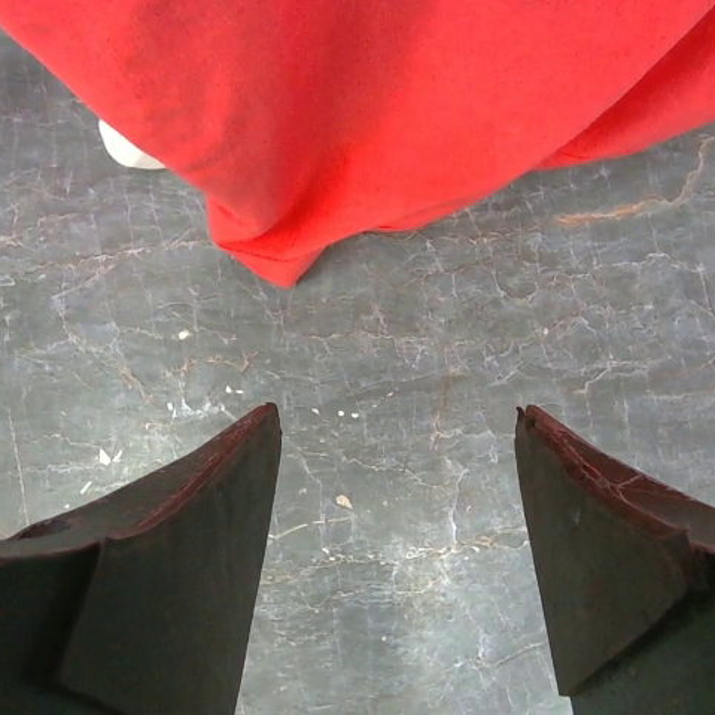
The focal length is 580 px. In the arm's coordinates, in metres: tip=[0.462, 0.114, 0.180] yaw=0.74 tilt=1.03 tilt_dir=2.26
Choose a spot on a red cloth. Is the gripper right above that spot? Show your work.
Red cloth: at (325, 119)
Spot straight below the gripper: (372, 432)
Offset right in the picture ≈ -0.020 m
Offset up in the picture ≈ 0.101 m
Picture right, in the arm's axes = (cos(yaw), sin(yaw)) = (cos(0.74), sin(0.74)) = (0.738, 0.674)
Picture up, in the arm's axes = (-sin(yaw), cos(yaw)) = (-0.674, 0.738)
Move = offset right * picture right + offset up * picture up = -0.020 * (0.738, 0.674) + 0.101 * (-0.674, 0.738) = (-0.083, 0.061) m
Target = tip + move = (0.462, 0.114) + (-0.083, 0.061) = (0.379, 0.175) m
Distance to move = sqrt((-0.083)^2 + 0.061^2) = 0.103 m
Lined up (within 0.02 m)? 0.103 >= 0.02, so no
